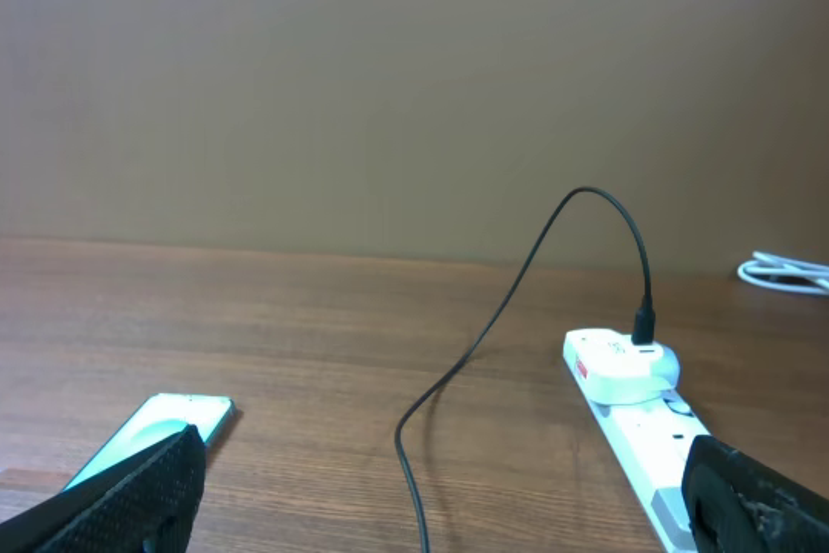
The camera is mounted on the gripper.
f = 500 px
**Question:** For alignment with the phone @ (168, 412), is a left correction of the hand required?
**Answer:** Yep

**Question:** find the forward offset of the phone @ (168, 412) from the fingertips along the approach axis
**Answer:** 21.5 cm

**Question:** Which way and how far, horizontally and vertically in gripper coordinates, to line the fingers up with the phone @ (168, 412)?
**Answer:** Left: 20.5 cm, down: 17.2 cm

